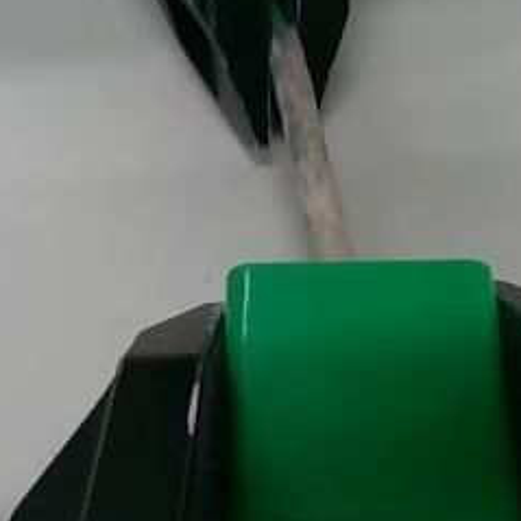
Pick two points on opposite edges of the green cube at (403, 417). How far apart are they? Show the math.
True span ~ 2.5 cm
Edge pixels: (235, 422), (505, 414)
Apparent span = sqrt((505 - 235)**2 + (422 - 414)**2) = 270 px
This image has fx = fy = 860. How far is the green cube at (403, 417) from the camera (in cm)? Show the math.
Distance from the camera = focal length * true span / apparent span = 860 * 2.5 / 270 = 8.0 cm
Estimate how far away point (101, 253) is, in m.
0.116
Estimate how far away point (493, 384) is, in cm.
8.1
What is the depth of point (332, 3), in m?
0.111
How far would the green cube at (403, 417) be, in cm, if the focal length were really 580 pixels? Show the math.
Distance from the camera = focal length * true span / apparent span = 580 * 2.5 / 270 = 5.4 cm
